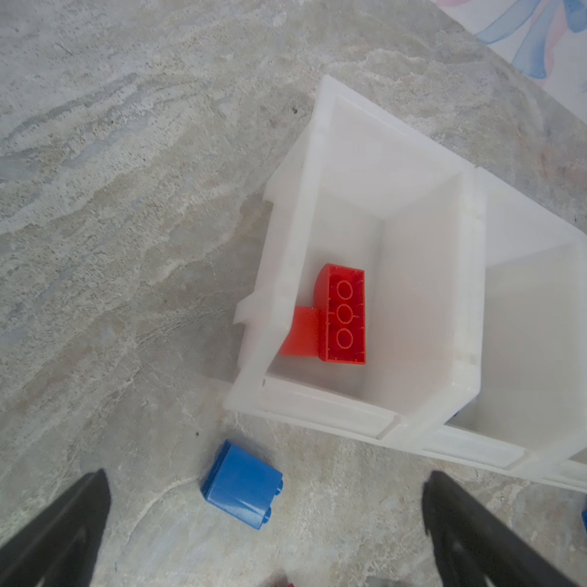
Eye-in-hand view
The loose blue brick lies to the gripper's left.
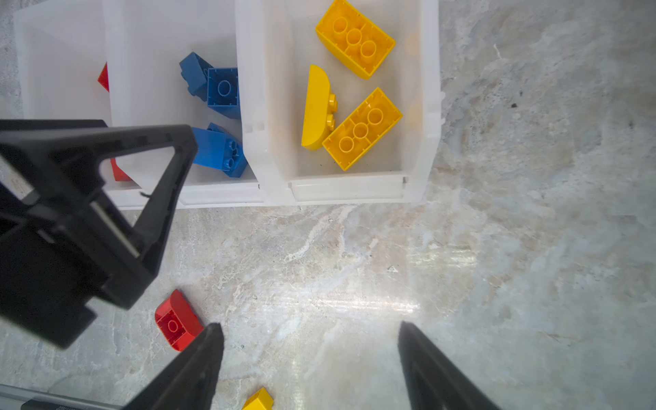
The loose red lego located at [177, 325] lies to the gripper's left.
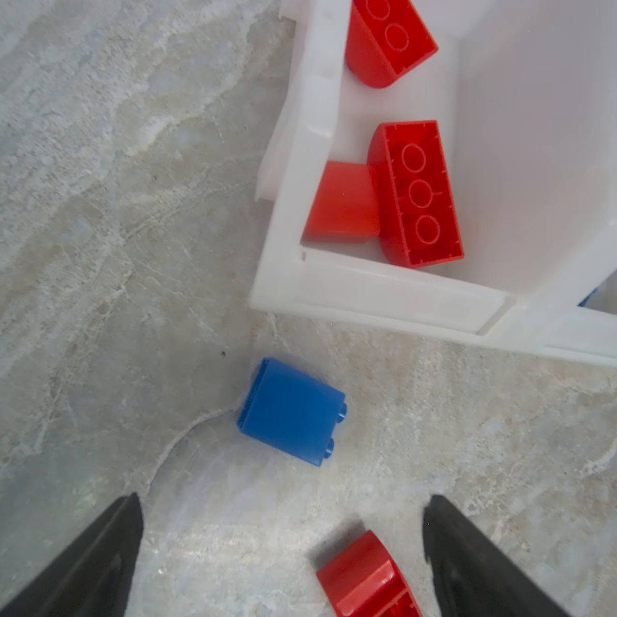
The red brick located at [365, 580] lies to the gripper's right.
